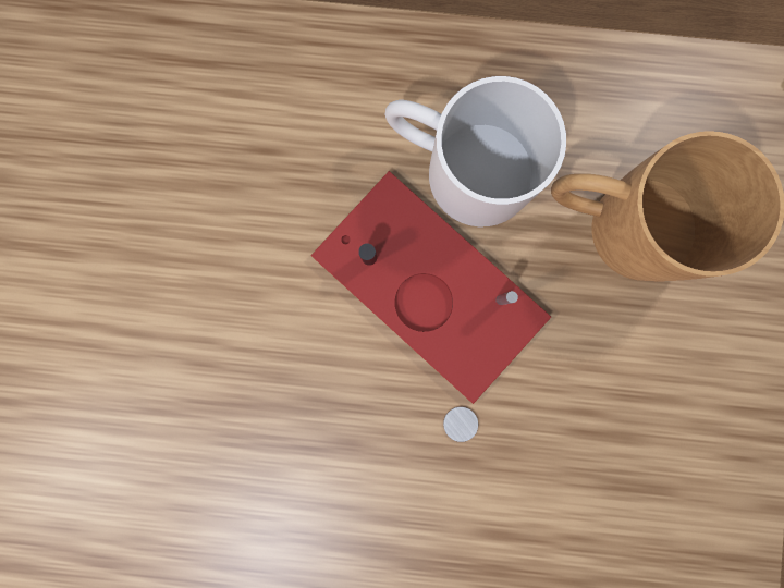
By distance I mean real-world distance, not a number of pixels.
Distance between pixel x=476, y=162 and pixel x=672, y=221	14.4 cm
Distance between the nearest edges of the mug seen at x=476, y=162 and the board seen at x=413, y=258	0.6 cm
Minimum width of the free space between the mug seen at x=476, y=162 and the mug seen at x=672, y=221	0.4 cm
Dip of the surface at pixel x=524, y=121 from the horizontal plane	90 degrees
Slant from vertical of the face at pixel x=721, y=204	3 degrees
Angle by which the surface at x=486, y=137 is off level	0 degrees
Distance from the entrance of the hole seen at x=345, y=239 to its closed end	0.3 cm
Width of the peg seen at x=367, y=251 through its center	1.1 cm
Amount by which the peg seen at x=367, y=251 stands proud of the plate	3.3 cm
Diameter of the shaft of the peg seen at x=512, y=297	0.7 cm
